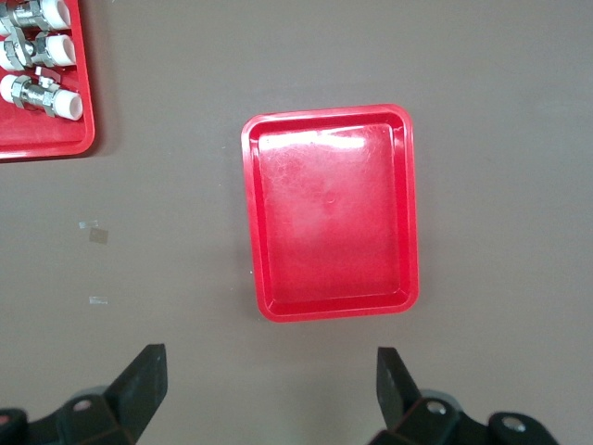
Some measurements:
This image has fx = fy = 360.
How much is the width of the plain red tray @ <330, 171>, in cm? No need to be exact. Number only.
26
